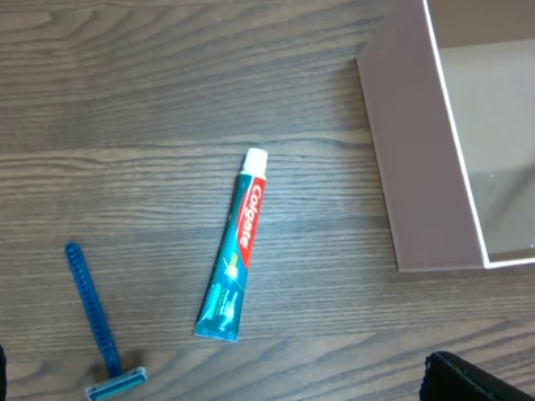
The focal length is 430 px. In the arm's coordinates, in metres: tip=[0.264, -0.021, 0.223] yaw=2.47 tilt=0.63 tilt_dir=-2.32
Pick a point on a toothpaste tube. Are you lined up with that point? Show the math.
Toothpaste tube: pixel (219, 319)
Going straight down, the gripper lands at: (197, 310)
Offset right in the image ≈ 0.016 m
Offset up in the image ≈ -0.005 m
Image right, in the arm's axes = (cos(yaw), sin(yaw)) = (cos(2.47), sin(2.47)) = (-0.783, 0.622)
Image up, in the arm's axes = (-sin(yaw), cos(yaw)) = (-0.622, -0.783)
Move = offset right × image right + offset up × image up = 0.016 × (-0.783, 0.622) + (-0.005) × (-0.622, -0.783) = (-0.009, 0.014) m
New position = tip + move = (0.264, -0.021) + (-0.009, 0.014) = (0.255, -0.007) m
Distance to move = √((-0.009)² + 0.014²) = 0.017 m
Lined up (within 0.02 m)? 0.017 < 0.02, so yes
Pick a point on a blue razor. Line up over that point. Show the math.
Blue razor: pixel (123, 381)
Going straight down, the gripper lands at: (197, 310)
Offset right in the image ≈ -0.052 m
Offset up in the image ≈ -0.049 m
Image right, in the arm's axes = (cos(yaw), sin(yaw)) = (cos(2.47), sin(2.47)) = (-0.783, 0.622)
Image up, in the arm's axes = (-sin(yaw), cos(yaw)) = (-0.622, -0.783)
Move = offset right × image right + offset up × image up = -0.052 × (-0.783, 0.622) + (-0.049) × (-0.622, -0.783) = (0.071, 0.006) m
New position = tip + move = (0.264, -0.021) + (0.071, 0.006) = (0.335, -0.015) m
Distance to move = √(0.071² + 0.006²) = 0.071 m
Already lined up (within 0.02 m)? 0.071 ≥ 0.02, so no
